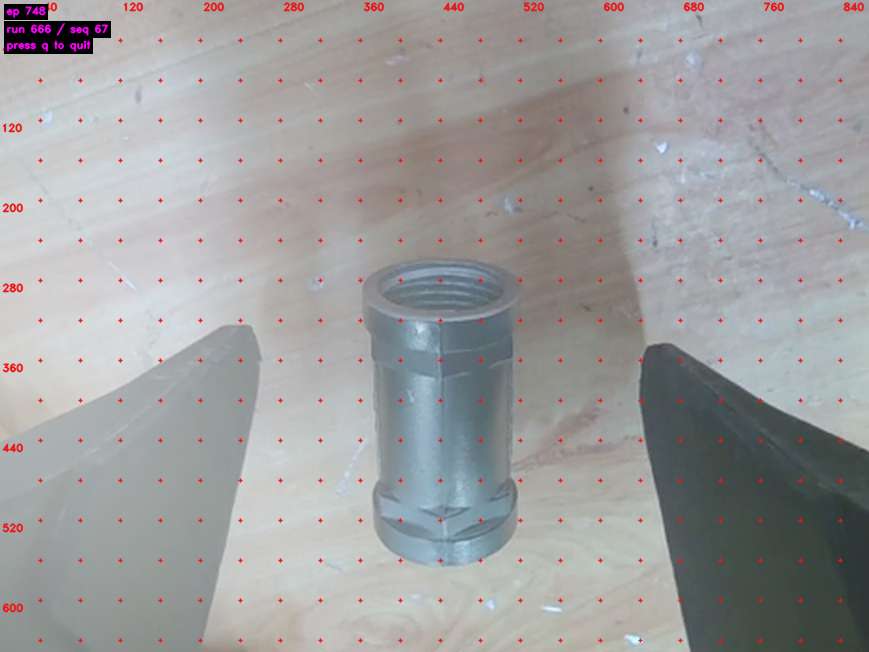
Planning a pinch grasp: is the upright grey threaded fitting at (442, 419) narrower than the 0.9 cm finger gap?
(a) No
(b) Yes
a
